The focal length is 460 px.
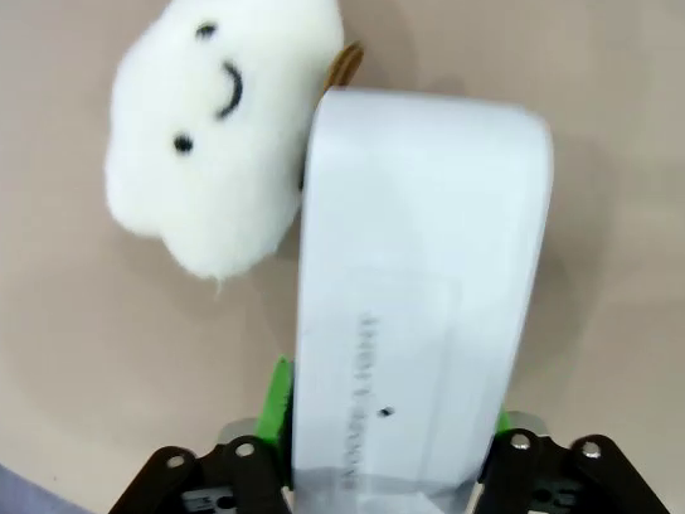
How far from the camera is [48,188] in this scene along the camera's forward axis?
0.572 ft

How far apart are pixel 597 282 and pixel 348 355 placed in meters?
0.116

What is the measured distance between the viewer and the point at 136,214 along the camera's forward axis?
0.443 ft

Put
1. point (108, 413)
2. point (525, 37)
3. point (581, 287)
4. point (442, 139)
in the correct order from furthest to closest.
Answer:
point (108, 413)
point (581, 287)
point (525, 37)
point (442, 139)

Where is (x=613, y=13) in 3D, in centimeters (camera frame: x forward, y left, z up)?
(12.7, -9.6, 8.8)

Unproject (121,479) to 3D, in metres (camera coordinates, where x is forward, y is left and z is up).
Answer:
(0.220, 0.128, -0.127)

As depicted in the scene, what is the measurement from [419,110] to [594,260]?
0.112m

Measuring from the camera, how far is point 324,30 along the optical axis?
4.64 inches

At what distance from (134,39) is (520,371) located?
7.95 inches

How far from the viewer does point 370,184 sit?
8.2 cm

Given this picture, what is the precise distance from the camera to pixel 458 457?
0.324 feet

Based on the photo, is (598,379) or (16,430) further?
(16,430)

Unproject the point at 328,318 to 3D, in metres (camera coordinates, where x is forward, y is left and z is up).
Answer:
(0.091, 0.003, -0.012)

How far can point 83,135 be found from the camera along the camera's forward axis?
0.543 ft

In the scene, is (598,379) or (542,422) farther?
(598,379)

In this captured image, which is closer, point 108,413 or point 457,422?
point 457,422

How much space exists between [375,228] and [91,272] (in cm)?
15.5

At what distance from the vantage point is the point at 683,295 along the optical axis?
0.503ft

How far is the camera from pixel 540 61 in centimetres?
13.7

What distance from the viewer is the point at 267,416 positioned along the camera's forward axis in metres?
0.114

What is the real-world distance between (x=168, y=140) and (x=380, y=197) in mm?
69

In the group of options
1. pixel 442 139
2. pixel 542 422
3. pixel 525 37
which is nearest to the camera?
pixel 442 139

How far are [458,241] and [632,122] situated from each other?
11.0cm
